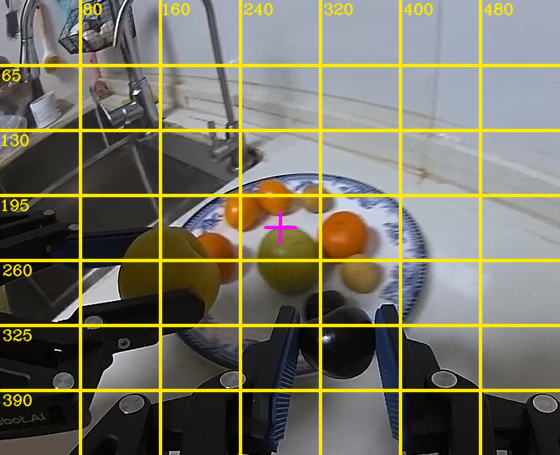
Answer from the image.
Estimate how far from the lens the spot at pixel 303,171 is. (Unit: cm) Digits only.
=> 38.9
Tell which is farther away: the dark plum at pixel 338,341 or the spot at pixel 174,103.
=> spot at pixel 174,103
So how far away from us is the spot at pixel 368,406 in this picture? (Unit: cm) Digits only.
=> 18.3
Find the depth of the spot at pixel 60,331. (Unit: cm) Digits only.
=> 9.8
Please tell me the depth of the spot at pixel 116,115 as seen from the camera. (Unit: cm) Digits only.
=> 53.6
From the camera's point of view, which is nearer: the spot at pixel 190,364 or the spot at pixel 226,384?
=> spot at pixel 226,384
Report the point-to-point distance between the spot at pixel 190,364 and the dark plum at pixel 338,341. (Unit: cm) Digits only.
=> 15.3
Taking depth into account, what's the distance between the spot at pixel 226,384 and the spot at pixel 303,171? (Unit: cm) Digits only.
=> 32.9
